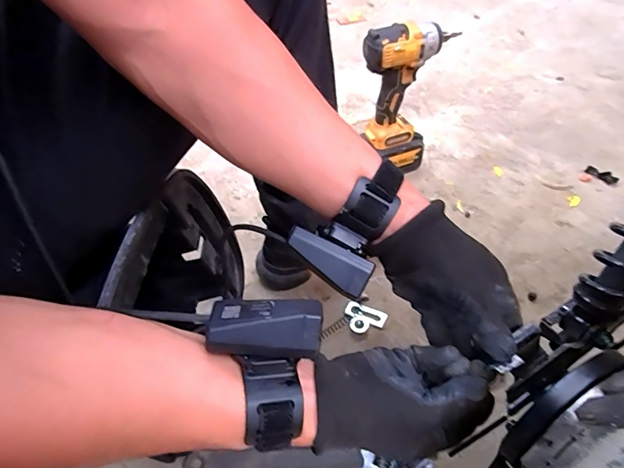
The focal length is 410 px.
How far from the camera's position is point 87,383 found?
206 millimetres

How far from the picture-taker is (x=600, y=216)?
698mm

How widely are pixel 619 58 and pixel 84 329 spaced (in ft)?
4.339

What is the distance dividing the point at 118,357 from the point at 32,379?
0.038 meters

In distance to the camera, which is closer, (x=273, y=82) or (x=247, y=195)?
(x=273, y=82)

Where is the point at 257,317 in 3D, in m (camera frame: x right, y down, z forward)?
(-0.033, 0.051, 0.249)

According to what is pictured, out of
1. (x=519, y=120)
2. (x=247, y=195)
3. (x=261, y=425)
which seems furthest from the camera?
(x=519, y=120)

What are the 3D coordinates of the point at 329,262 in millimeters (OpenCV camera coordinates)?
(14, 22, 310)

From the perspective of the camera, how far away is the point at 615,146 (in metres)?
0.815

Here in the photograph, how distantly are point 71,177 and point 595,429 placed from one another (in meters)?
0.382

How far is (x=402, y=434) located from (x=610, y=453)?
5.32 inches

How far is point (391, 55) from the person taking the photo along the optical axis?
63.9 centimetres

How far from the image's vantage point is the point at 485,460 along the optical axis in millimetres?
471

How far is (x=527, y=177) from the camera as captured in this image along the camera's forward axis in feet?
2.572

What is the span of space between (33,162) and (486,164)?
755 mm

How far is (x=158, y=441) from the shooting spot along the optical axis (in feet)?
0.721

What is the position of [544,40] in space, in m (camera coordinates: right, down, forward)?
(0.651, -0.539, 1.148)

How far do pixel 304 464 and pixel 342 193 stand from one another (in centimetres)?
34.7

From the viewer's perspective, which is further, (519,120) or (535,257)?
(519,120)

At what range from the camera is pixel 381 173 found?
296 millimetres

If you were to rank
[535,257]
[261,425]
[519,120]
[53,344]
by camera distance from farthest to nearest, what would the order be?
[519,120] > [535,257] > [261,425] > [53,344]

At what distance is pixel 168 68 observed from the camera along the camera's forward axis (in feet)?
0.861

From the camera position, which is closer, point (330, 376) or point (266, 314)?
point (266, 314)
